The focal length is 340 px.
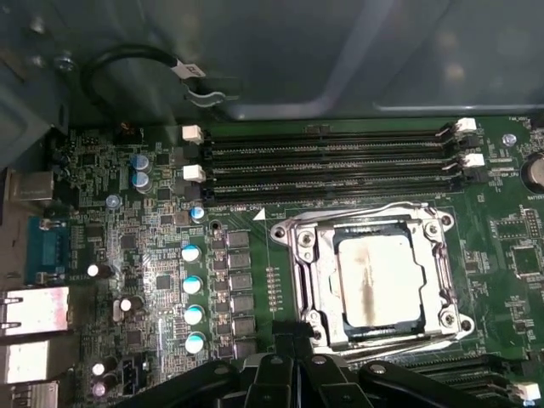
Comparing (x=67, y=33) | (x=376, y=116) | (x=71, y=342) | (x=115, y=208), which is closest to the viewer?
(x=67, y=33)

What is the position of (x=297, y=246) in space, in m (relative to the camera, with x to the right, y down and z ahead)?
(0.013, 0.019, 0.172)

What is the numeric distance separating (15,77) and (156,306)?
0.357ft

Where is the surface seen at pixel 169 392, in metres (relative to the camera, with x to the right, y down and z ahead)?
(-0.029, 0.052, 0.093)

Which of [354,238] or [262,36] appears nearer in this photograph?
[262,36]

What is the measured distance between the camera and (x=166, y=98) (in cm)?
16.0

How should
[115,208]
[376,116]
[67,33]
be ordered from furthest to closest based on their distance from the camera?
[376,116] → [115,208] → [67,33]

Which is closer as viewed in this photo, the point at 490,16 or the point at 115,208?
the point at 490,16

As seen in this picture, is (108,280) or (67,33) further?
(108,280)

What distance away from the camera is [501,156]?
20.2 cm

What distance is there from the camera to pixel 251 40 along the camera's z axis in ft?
0.437

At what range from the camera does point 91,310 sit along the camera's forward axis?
0.157m

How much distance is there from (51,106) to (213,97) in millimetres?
68

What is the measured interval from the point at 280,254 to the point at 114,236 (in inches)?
3.30

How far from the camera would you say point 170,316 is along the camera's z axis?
162mm

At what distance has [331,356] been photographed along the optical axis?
0.397ft

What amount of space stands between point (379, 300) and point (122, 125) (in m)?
0.153

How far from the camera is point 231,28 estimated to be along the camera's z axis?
12.6cm

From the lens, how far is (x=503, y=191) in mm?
198

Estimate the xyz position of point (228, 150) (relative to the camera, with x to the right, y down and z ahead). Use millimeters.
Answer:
(-24, -31, 182)

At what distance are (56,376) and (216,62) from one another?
14.7 centimetres

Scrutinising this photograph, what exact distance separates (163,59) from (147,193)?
6.9 cm

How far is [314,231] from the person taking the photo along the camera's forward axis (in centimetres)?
17.4
